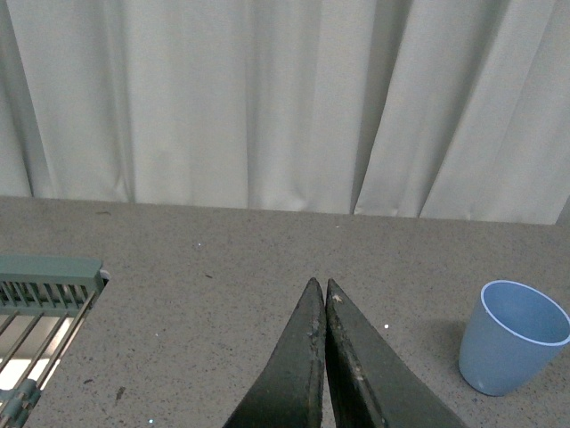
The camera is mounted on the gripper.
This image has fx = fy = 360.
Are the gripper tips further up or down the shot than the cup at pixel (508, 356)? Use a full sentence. In the shot, the gripper tips appear further up.
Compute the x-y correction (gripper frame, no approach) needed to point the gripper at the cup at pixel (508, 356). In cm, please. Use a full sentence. The sideways and vertical offset from the gripper's axis to the cup at pixel (508, 356) is 19.7 centimeters to the right and 20.6 centimeters down.
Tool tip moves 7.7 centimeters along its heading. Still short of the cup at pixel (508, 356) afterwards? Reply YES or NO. YES
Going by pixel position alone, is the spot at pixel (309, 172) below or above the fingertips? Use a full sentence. In the shot, the spot at pixel (309, 172) is above the fingertips.
